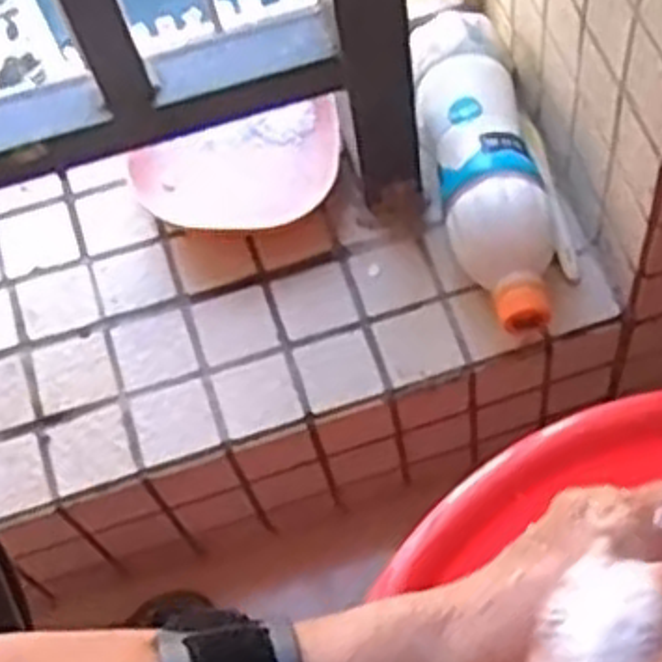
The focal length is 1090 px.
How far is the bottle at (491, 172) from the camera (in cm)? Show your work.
Edges: (430, 19), (530, 333)
Real size ≈ 19.8 cm
Size in pixels = √((530 - 430)² + (333 - 19)²) = 330 px
Depth = focal length · real size / size in pixels = 1090 · 19.8 / 330 = 65.4 cm
